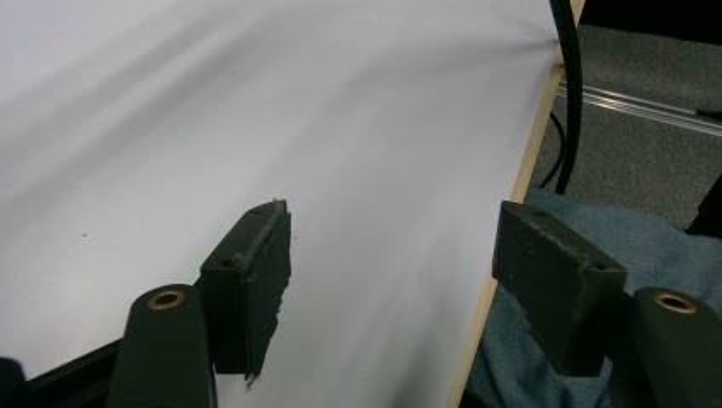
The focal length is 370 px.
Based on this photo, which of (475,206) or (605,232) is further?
(605,232)

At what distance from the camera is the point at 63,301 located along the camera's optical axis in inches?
6.03

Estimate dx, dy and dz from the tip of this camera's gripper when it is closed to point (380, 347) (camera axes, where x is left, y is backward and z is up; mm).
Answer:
(2, -24, -46)

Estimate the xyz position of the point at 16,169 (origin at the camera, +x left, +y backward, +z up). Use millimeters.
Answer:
(189, -201, 19)

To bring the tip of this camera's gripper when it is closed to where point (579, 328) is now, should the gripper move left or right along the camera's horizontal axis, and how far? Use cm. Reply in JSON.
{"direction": "right", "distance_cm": 3.2}

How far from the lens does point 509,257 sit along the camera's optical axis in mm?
95

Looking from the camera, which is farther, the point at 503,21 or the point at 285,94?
the point at 503,21

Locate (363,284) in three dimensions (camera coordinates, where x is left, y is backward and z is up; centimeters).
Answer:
(-0.1, -15.2, -3.3)

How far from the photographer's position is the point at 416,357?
134mm

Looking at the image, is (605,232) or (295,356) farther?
(605,232)

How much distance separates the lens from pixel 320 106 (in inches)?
8.73

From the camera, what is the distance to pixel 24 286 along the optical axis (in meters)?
0.158

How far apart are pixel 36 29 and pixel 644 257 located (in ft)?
1.599

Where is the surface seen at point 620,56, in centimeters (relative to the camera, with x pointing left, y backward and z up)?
(-84.9, -119.9, 48.4)

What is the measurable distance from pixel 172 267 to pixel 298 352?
0.228 ft

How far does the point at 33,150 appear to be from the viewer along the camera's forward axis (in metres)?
0.210

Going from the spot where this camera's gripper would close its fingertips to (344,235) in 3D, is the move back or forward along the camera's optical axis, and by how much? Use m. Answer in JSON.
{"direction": "forward", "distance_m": 0.054}

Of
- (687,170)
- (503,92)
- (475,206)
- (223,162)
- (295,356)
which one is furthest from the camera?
(687,170)

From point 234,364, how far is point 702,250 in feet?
1.054

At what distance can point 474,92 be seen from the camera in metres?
0.222

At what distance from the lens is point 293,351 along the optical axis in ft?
0.452

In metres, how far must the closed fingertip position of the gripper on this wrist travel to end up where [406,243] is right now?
0.051

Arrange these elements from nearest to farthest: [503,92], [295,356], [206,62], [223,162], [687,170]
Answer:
1. [295,356]
2. [223,162]
3. [503,92]
4. [206,62]
5. [687,170]

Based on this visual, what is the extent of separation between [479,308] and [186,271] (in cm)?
12.4

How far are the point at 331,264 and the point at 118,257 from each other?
0.097 m

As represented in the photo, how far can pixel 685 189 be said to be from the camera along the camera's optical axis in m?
0.883

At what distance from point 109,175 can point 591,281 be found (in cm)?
22.0
